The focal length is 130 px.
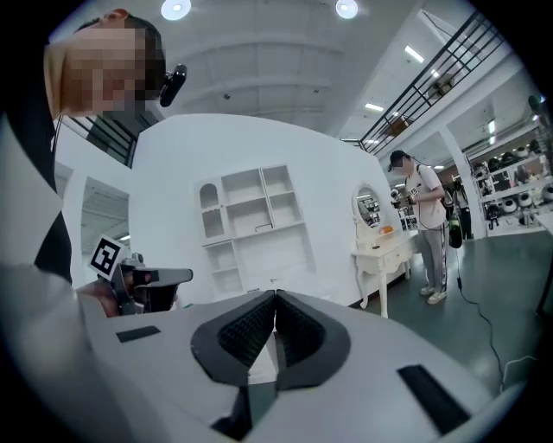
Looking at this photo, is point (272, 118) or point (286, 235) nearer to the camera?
point (286, 235)

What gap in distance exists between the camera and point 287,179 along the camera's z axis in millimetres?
1345

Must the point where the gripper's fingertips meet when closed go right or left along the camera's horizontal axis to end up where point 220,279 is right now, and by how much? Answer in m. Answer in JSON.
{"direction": "left", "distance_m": 0.555}

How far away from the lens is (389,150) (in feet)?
9.395

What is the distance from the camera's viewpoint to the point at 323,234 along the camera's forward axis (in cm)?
146.2

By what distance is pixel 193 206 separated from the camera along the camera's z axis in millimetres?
1267

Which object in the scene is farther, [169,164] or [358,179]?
[358,179]

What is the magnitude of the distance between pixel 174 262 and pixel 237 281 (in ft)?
2.321

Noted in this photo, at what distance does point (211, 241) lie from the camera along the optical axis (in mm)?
1093

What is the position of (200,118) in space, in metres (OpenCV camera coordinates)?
(-1.181, -1.611, 1.510)

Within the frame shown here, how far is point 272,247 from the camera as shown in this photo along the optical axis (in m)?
1.381

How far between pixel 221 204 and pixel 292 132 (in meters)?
1.407

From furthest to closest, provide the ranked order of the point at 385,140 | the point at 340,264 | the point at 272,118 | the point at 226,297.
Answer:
the point at 272,118, the point at 385,140, the point at 340,264, the point at 226,297

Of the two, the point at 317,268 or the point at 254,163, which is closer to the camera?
the point at 317,268

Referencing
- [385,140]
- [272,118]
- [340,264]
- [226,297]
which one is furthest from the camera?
[272,118]

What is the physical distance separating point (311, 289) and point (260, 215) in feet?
2.942

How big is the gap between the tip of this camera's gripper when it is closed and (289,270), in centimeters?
133.3

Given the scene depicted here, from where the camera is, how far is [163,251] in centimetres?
113.3

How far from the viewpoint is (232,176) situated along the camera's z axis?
1.249 m

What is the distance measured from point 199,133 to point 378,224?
2.804 metres

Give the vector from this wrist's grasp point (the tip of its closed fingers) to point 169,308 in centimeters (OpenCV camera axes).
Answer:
(-20.1, 11.2, 7.7)

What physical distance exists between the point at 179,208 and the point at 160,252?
1.744ft

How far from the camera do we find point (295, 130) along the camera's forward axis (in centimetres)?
164.3

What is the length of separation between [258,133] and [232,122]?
0.464 m

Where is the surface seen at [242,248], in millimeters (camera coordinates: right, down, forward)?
(-367, 271, 1345)

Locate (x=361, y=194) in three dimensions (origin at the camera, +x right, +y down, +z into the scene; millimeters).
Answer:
(1175, -402, 1612)

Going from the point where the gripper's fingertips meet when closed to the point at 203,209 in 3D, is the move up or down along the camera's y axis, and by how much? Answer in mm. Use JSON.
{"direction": "up", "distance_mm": 178}
